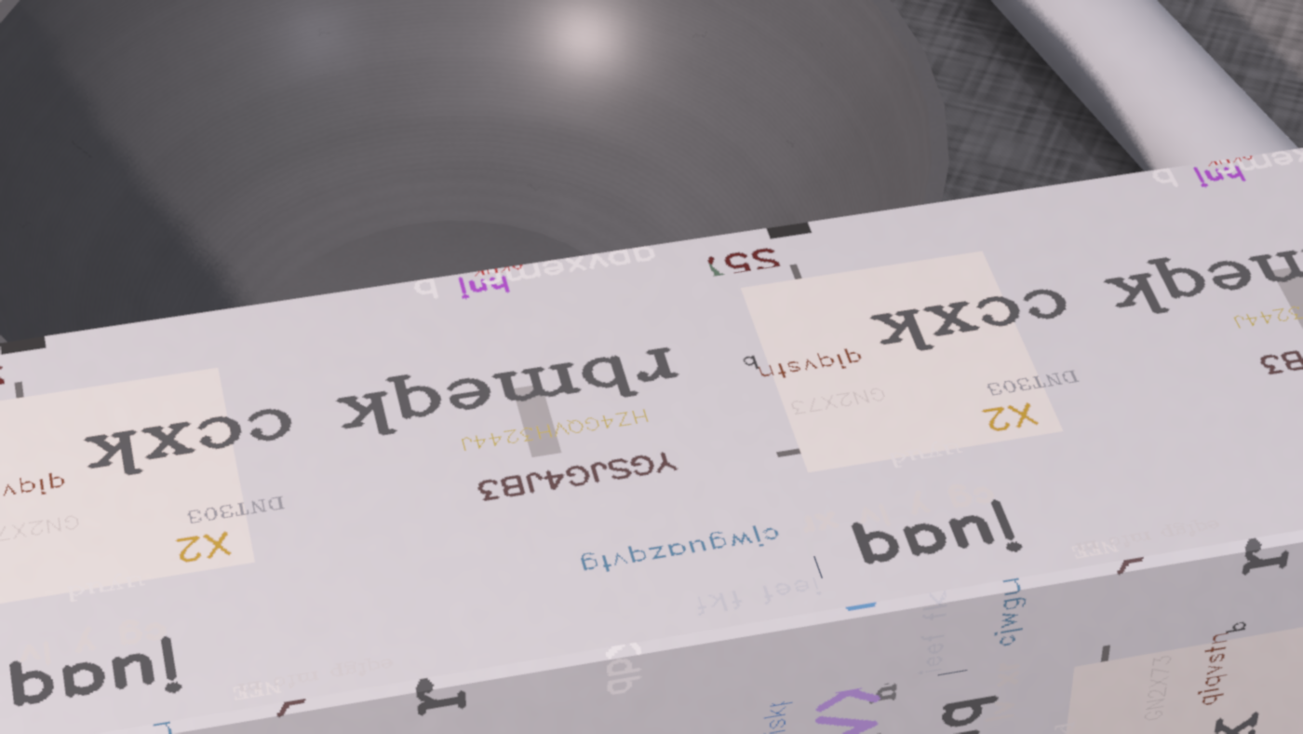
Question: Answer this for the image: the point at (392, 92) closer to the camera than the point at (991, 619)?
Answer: no

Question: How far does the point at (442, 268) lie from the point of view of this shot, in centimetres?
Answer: 63.8 centimetres

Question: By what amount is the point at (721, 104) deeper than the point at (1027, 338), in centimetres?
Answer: 30.9 centimetres

